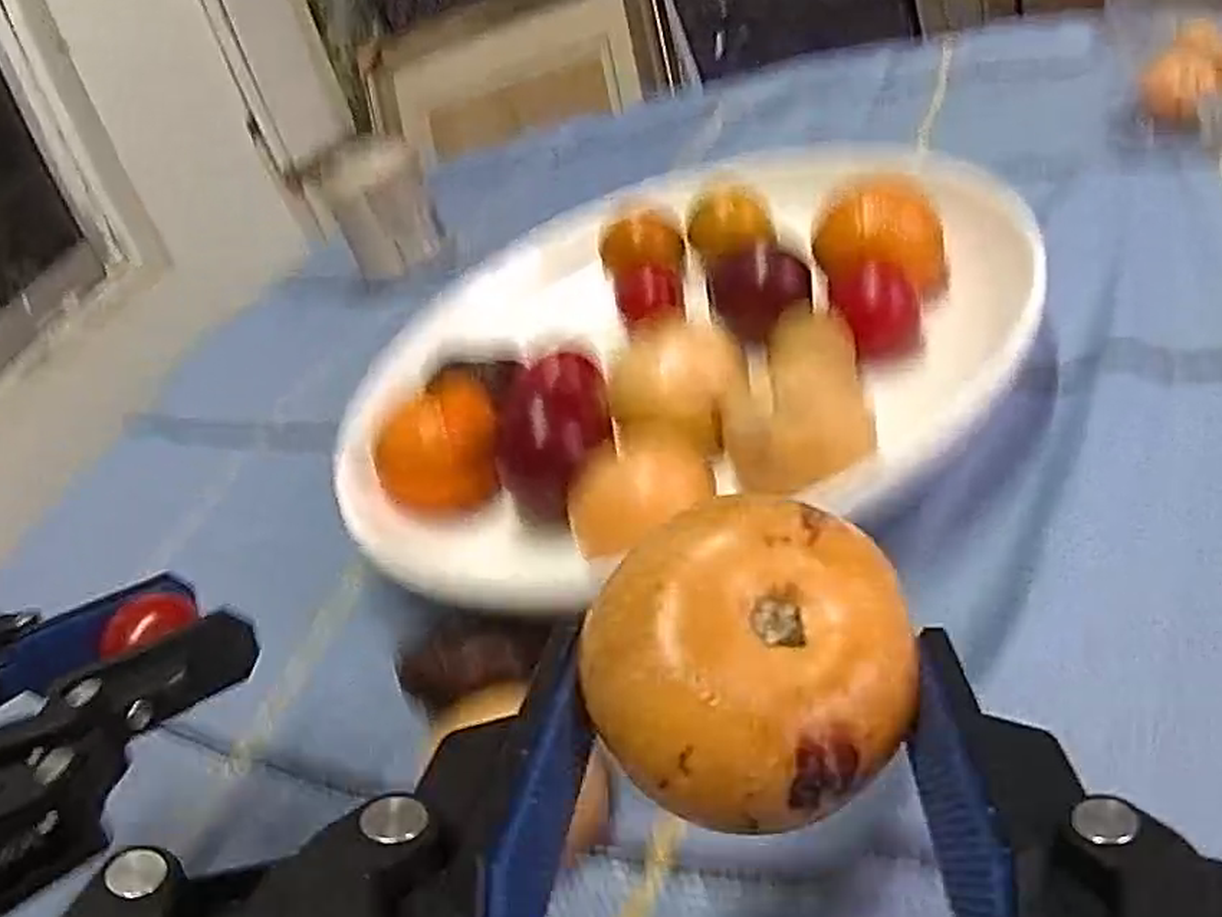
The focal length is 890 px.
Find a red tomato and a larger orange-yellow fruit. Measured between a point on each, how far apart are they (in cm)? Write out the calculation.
Red tomato: pixel (874, 295), depth: about 28.2 cm
Larger orange-yellow fruit: pixel (746, 659), depth: about 10.5 cm
Difference across the image: about 8.4 cm
Depth difference = 28.2 - 10.5 = 17.7 cm
Straight-line distance = sqrt(difference across the image^2 + depth difference^2) = sqrt(8.4^2 + 17.7^2) = 19.6 cm
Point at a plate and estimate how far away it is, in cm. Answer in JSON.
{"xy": [547, 289], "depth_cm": 39.7}
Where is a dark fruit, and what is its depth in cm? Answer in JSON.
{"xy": [755, 282], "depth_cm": 30.6}
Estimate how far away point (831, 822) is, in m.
0.179
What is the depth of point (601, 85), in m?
1.373
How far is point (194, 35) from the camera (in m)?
1.246
